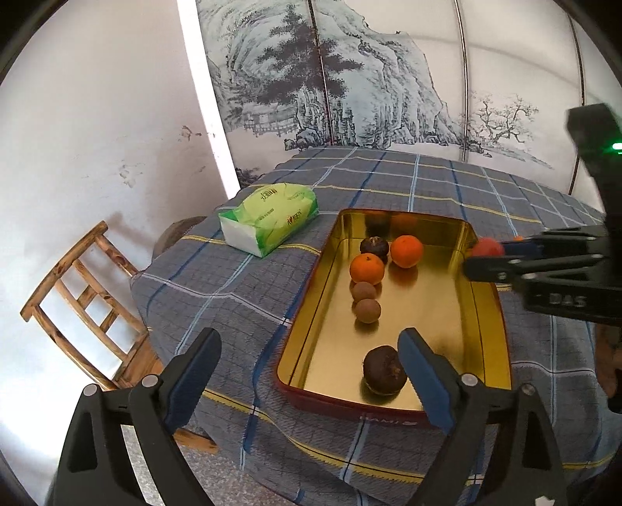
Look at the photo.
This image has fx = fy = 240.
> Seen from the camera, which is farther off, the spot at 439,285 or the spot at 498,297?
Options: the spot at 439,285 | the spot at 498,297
the spot at 439,285
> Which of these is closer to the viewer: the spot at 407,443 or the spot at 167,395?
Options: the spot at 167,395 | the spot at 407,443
the spot at 167,395
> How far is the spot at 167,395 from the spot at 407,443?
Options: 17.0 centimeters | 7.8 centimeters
17.0 centimeters
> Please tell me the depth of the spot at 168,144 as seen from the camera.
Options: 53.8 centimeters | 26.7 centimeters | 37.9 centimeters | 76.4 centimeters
76.4 centimeters
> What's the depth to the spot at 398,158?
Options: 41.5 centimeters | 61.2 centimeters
61.2 centimeters
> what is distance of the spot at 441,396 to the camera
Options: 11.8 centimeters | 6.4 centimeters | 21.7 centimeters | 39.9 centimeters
6.4 centimeters
